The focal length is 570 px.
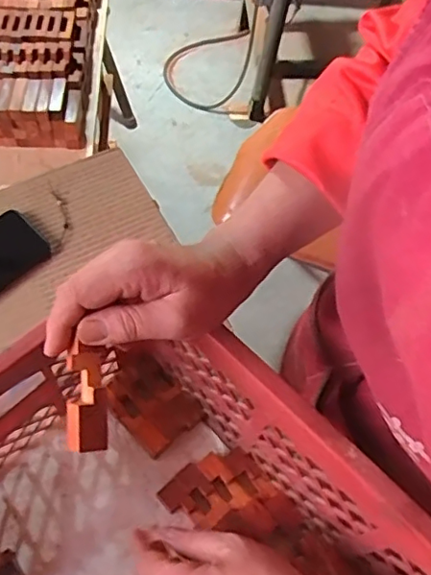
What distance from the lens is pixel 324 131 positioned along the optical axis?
0.400m

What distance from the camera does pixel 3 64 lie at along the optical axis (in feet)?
3.187

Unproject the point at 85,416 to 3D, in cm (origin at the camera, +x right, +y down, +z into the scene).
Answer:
(-8.3, 8.1, 35.5)

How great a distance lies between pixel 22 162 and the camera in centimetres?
97.2

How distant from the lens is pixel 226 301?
0.382 meters

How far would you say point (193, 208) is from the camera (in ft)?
5.512

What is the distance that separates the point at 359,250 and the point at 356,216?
0.056 ft

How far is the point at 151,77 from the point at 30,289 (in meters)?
1.516

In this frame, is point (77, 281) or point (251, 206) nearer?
point (77, 281)

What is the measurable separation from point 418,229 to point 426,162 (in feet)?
0.092

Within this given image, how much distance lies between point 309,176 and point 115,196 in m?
0.344

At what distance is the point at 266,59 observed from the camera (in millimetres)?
1615

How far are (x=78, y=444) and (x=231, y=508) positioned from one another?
0.681 ft

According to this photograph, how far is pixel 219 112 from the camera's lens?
6.117 ft

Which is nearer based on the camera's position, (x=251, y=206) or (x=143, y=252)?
(x=143, y=252)

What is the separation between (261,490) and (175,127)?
4.962 ft

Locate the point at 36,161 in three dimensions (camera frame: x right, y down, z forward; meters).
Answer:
(-0.322, -0.228, 0.979)

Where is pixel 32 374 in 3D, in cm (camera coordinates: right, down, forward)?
(-14.2, 6.7, 42.6)

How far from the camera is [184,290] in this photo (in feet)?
1.173

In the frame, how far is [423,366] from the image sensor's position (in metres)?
0.237
